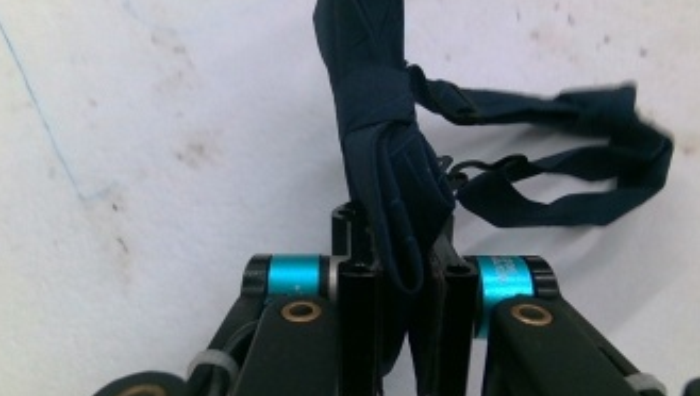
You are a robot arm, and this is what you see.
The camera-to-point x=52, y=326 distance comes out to 140 mm.
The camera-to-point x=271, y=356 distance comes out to 61 mm.
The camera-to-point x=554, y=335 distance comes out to 66 mm.
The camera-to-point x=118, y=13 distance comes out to 212 mm.
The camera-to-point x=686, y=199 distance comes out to 151 mm.
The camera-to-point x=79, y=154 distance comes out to 173 mm.
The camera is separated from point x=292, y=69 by 188 mm.
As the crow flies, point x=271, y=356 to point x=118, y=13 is 207 mm.
